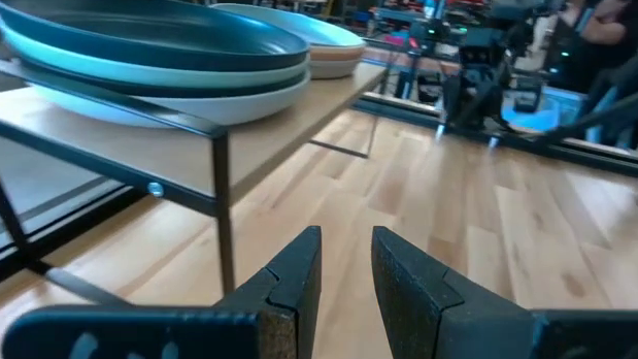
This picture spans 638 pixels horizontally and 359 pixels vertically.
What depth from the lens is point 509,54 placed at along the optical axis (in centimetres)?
49.6

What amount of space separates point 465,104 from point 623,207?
0.957 feet

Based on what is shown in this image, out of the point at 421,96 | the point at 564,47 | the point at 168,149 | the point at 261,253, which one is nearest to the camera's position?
the point at 168,149

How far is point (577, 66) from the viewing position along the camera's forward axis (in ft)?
5.357

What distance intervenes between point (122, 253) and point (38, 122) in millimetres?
156

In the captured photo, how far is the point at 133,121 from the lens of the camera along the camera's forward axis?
0.186m

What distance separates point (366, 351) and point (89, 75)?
251mm

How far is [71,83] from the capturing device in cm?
16.2

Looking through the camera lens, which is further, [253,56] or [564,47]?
[564,47]

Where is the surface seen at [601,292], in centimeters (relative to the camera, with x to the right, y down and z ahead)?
(29.1, 11.6, 33.7)

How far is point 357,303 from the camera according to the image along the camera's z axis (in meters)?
0.290

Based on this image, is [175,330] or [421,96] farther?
[421,96]

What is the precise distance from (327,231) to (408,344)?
0.299 metres

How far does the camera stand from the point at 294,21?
0.480 metres

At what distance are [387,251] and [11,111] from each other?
239 millimetres

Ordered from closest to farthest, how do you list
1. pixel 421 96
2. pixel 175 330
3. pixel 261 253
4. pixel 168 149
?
1. pixel 175 330
2. pixel 168 149
3. pixel 261 253
4. pixel 421 96

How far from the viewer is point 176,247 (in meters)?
0.324

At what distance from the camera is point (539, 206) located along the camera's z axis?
0.482m

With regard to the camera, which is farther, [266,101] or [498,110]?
[498,110]

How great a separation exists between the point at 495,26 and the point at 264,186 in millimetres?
413

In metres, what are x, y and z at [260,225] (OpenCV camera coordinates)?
(-0.064, 0.050, 0.366)

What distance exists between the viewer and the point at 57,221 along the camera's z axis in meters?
0.308

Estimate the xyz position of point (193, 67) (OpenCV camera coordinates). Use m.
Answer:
(-0.063, -0.056, 0.168)
